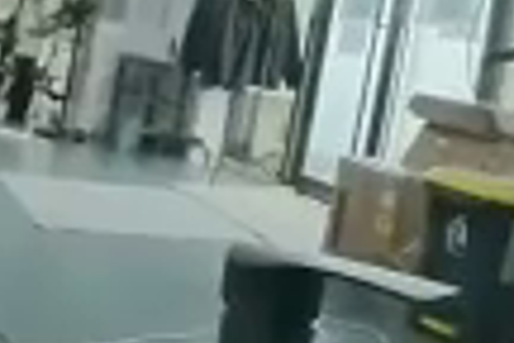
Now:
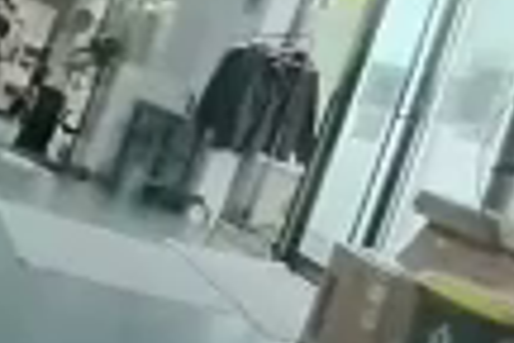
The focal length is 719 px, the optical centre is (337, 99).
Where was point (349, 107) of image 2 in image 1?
[330, 25]
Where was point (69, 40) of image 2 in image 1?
[37, 8]
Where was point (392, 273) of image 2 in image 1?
[399, 177]
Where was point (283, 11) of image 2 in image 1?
out of view
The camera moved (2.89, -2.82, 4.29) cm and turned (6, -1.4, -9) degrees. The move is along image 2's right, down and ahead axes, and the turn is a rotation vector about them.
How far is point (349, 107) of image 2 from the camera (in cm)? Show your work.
In image 1: (330, 25)
Lens distortion: small
With the camera's turn undone = (330, 25) rotated by (-6, 1.4, 9) degrees = (353, 101)
Disparity in y = 101 - 107 = -6 px, too small to triangulate
Depth by eye ≈ 535.5 cm
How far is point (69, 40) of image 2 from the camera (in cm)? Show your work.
In image 1: (37, 8)
Lens distortion: too large to triangulate
Depth by eye ≈ 788.5 cm
